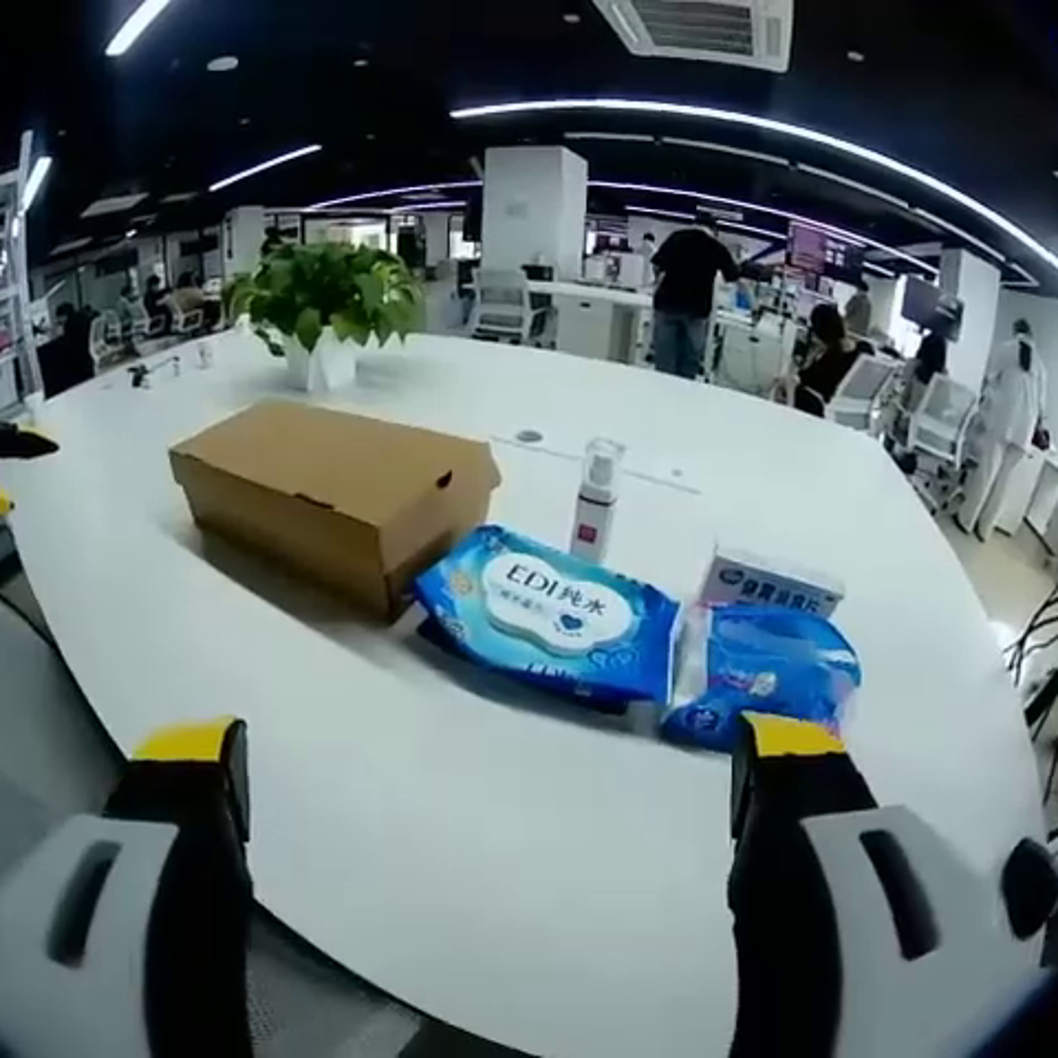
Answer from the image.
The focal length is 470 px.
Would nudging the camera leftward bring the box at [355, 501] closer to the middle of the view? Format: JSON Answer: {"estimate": "yes"}
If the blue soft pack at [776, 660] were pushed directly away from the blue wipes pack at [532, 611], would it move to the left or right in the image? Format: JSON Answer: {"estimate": "right"}
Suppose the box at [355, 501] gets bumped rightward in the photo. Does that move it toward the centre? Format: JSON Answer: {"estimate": "yes"}
